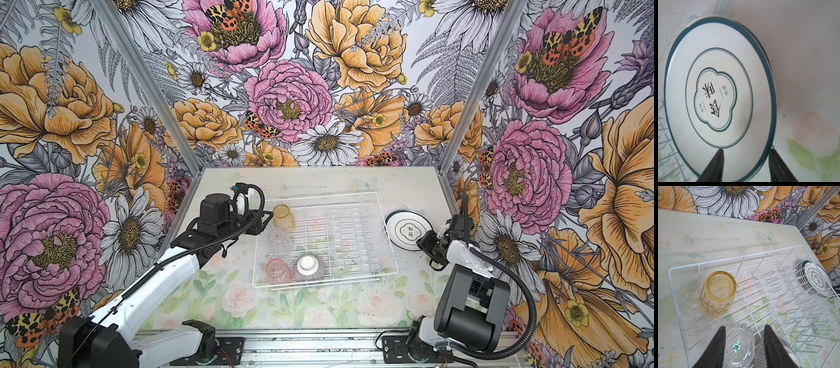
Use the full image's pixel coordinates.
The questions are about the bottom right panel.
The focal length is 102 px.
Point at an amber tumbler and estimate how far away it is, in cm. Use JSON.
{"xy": [719, 293], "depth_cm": 19.4}
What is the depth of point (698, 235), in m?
0.372
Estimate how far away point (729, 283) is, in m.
0.210
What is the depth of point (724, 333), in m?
0.086
